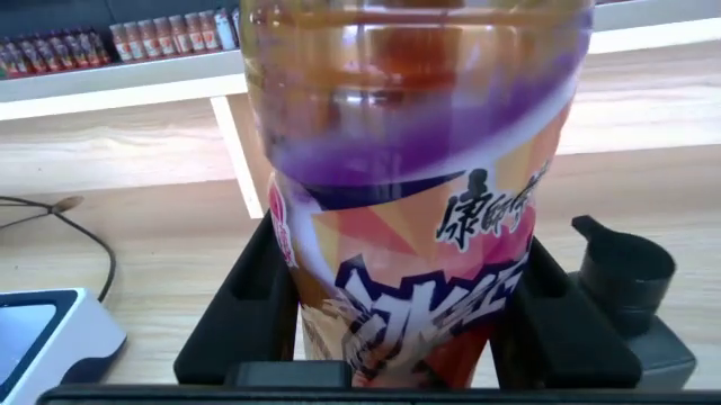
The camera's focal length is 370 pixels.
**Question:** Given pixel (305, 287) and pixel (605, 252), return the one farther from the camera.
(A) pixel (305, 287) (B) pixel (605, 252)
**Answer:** (B) pixel (605, 252)

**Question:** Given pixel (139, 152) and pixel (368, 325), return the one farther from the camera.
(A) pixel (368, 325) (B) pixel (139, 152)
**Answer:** (B) pixel (139, 152)

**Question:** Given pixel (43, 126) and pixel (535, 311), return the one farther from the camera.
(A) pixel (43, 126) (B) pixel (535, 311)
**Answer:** (A) pixel (43, 126)

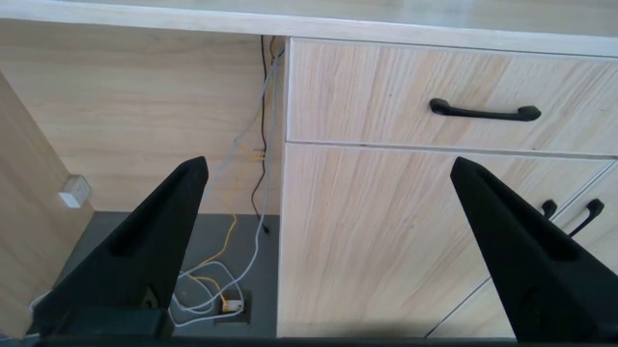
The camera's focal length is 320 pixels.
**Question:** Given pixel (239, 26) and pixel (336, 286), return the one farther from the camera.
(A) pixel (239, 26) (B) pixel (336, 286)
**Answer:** (B) pixel (336, 286)

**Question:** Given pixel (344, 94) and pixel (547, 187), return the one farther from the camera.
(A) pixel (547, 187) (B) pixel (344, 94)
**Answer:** (A) pixel (547, 187)

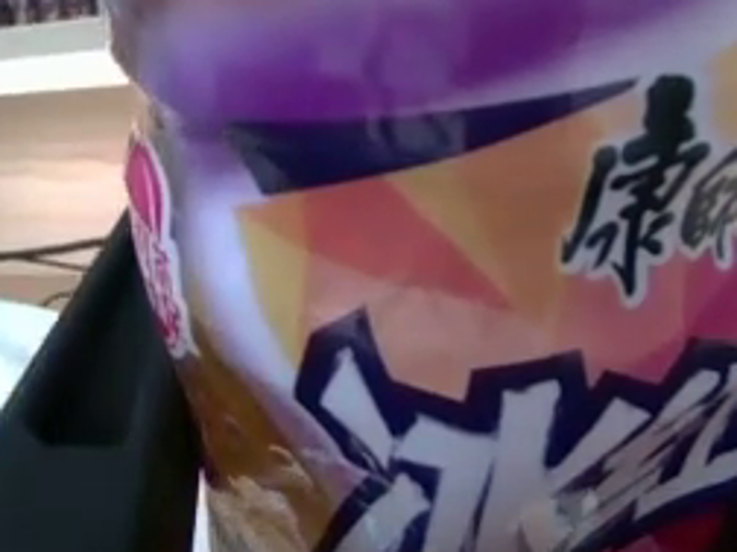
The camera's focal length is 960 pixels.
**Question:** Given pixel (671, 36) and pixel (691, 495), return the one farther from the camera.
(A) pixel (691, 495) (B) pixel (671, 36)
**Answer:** (A) pixel (691, 495)

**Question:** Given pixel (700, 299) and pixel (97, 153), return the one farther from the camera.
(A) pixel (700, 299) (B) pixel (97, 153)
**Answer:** (B) pixel (97, 153)

